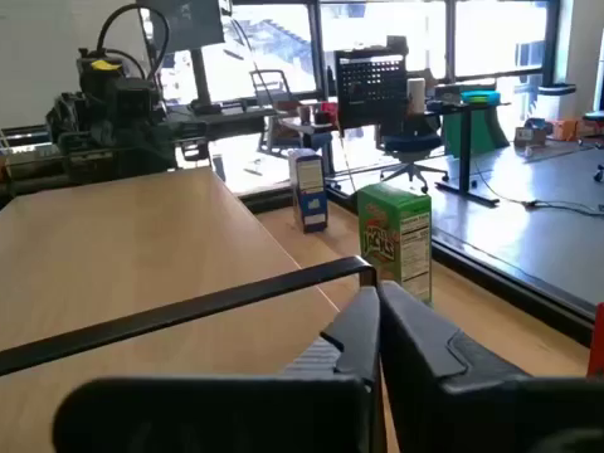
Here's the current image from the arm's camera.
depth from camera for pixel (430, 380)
Approximately 6.0 cm
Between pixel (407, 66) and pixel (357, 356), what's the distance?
Approximately 294.8 cm
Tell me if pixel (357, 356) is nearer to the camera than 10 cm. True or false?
True
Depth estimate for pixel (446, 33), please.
Approximately 438.4 cm
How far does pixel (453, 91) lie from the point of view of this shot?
Approximately 326.1 cm
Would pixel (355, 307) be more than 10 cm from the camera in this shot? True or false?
False
